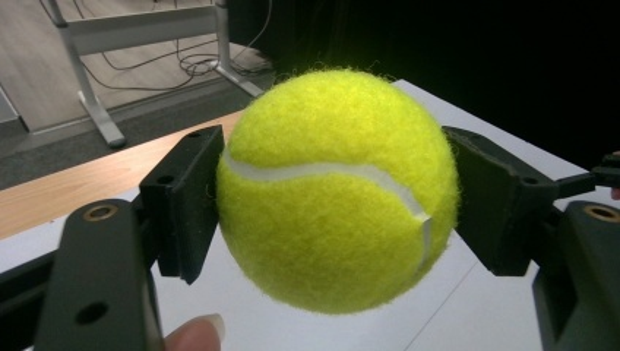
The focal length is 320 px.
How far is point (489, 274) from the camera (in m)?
0.32
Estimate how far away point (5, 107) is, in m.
1.36
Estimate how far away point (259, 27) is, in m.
1.94
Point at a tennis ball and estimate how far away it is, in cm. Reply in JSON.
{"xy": [337, 190], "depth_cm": 7.5}
